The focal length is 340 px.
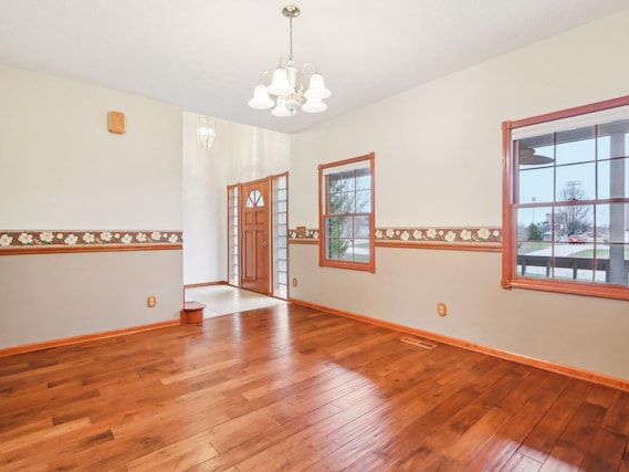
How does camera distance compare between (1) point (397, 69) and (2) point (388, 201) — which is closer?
(1) point (397, 69)

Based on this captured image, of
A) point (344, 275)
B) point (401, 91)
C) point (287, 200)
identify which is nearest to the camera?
point (401, 91)

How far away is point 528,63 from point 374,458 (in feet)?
10.1

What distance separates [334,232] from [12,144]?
3.46 meters

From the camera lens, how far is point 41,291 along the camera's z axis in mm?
3032

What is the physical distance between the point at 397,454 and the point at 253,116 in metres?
3.87

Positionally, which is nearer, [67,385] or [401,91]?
[67,385]

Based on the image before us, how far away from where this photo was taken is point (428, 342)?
10.9ft

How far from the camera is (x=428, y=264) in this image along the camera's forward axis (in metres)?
3.45

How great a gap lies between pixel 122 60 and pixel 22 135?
1.15 metres

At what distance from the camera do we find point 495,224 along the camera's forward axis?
9.75 ft

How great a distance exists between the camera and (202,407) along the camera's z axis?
204 cm

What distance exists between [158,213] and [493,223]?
3.41 metres

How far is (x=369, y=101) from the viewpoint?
3871 millimetres

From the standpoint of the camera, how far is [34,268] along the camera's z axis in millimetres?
3001

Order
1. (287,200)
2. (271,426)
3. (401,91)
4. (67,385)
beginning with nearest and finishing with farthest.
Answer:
(271,426), (67,385), (401,91), (287,200)

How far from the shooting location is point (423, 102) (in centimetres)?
347

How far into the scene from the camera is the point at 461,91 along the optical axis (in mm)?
3192

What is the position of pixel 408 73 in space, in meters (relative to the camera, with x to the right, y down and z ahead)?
(0.88, -1.54, 3.21)

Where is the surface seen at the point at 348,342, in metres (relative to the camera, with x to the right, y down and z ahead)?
(0.33, 1.04, 3.31)

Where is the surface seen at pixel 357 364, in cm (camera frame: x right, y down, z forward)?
(35, 104, 275)

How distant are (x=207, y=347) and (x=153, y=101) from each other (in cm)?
271

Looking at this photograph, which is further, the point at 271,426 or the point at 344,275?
the point at 344,275
